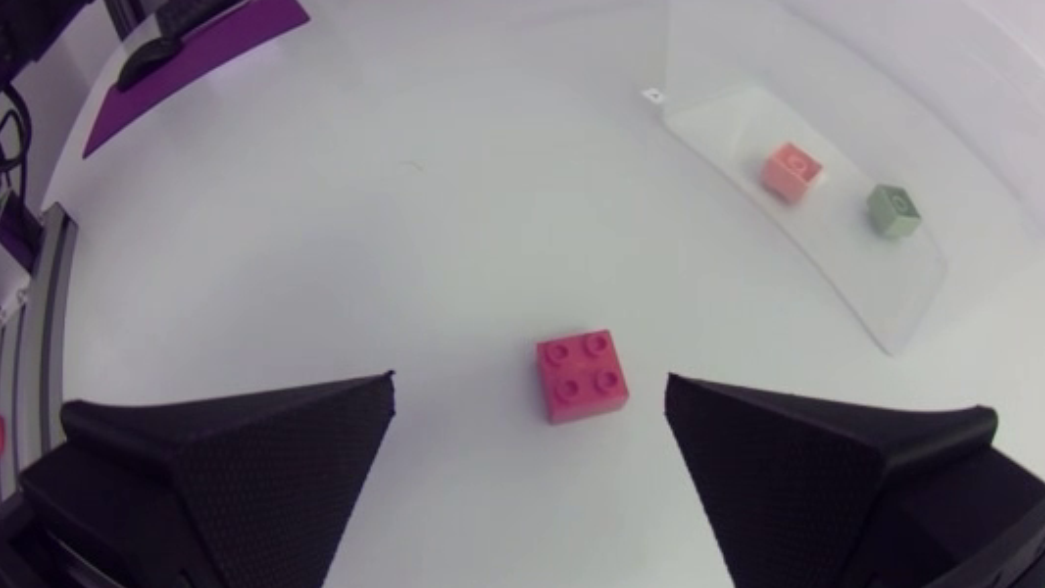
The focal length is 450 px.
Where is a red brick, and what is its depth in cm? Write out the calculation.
Location: (583, 375)
Endpoints: (540, 385), (620, 365)
Size in pixels = √((620 − 540)² + (385 − 365)²) = 82 px
Real size ≈ 3.3 cm
Distance from the camera = focal length × real size ÷ size in pixels = 450 × 3.3 ÷ 82 = 18.1 cm
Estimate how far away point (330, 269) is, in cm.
22.7
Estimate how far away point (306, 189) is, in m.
0.262
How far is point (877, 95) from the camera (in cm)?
14.2
